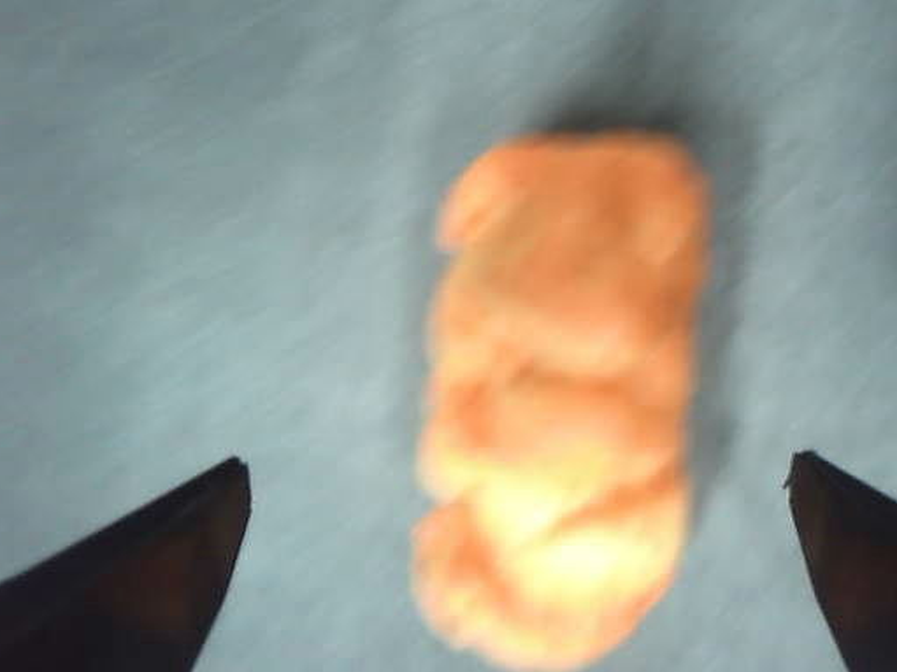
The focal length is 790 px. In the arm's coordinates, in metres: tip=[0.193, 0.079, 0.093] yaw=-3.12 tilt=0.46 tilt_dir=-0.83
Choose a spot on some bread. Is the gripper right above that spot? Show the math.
Bread: pixel (559, 400)
Going straight down, the gripper lands at: (586, 428)
Offset right in the image ~ -0.006 m
Offset up in the image ~ 0.006 m
Image right, in the arm's axes = (cos(yaw), sin(yaw)) = (cos(-3.12), sin(-3.12)) = (-1.000, -0.022)
Image up, in the arm's axes = (-sin(yaw), cos(yaw)) = (0.022, -1.000)
Move = offset right * image right + offset up * image up = -0.006 * (-1.000, -0.022) + 0.006 * (0.022, -1.000) = (0.006, -0.006) m
Target = tip + move = (0.193, 0.079) + (0.006, -0.006) = (0.199, 0.073) m
Length of the move = sqrt(0.006**2 + (-0.006)**2) = 0.008 m
Lined up (within 0.02 m)? 0.008 < 0.02, so yes
